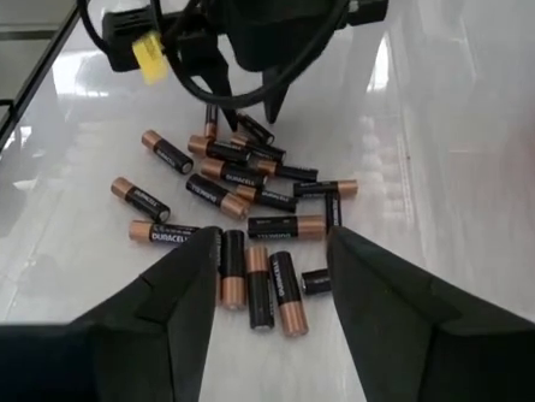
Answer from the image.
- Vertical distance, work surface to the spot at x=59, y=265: 0.0 cm
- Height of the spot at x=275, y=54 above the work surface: 10.8 cm
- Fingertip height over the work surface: 13.4 cm
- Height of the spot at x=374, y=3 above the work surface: 8.5 cm
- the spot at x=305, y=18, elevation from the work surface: 12.4 cm
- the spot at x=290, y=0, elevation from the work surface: 12.8 cm
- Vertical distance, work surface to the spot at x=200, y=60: 7.9 cm
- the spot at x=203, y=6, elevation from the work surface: 10.6 cm
